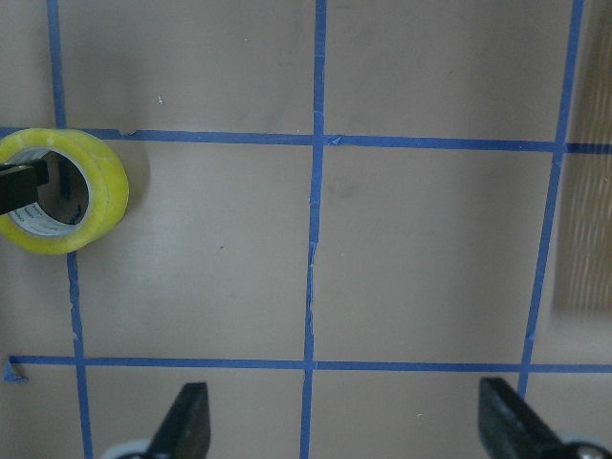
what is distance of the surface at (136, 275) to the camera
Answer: 0.454 m
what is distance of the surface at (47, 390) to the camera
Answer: 0.480 m
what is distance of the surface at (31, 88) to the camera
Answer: 0.412 m
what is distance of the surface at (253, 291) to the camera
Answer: 0.461 m
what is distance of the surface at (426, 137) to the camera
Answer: 0.429 m
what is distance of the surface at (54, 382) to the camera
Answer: 0.478 m
